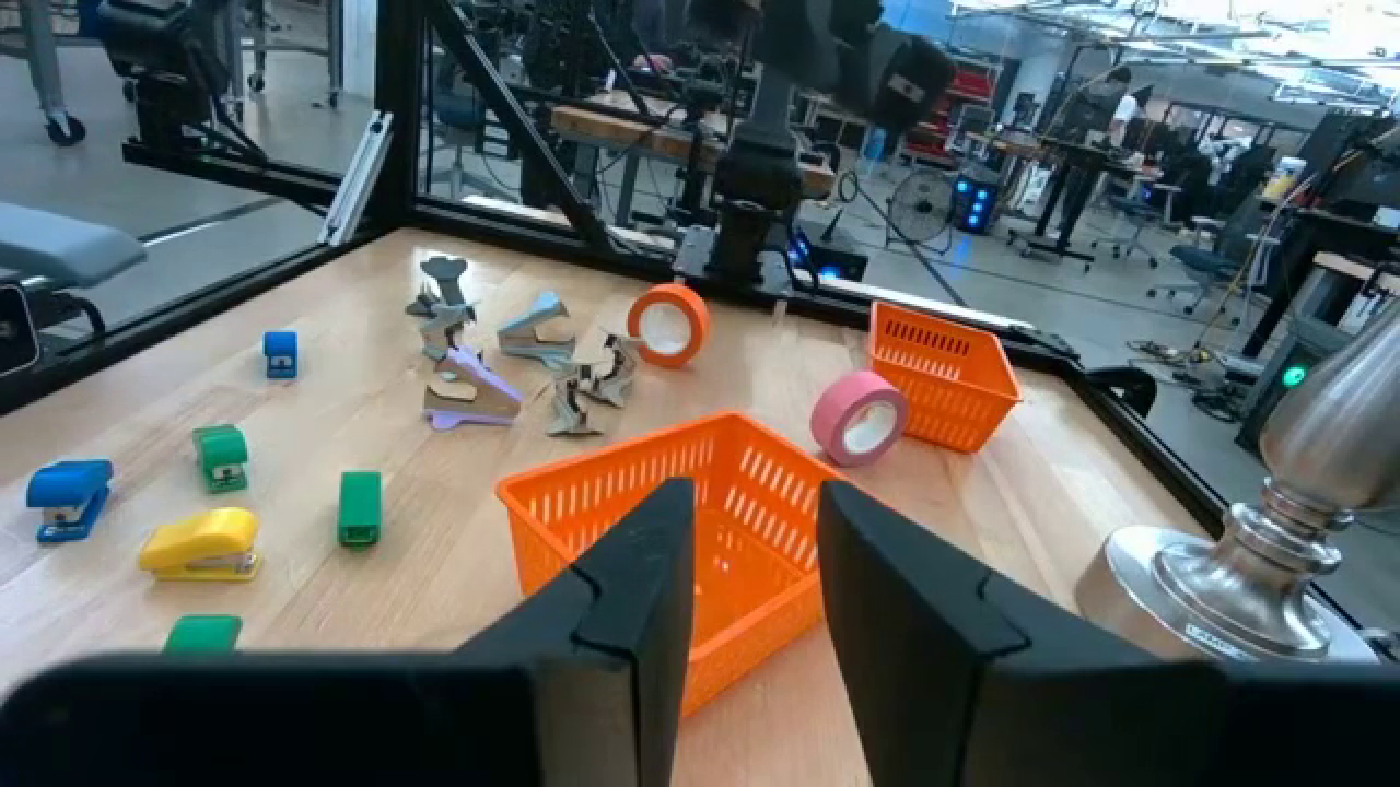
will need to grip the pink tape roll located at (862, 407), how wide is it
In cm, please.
5.9 centimeters
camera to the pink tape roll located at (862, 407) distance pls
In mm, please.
451 millimeters
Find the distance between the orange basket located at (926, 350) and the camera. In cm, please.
63.2 centimeters
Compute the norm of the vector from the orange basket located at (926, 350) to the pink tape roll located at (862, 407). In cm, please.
21.2 centimeters
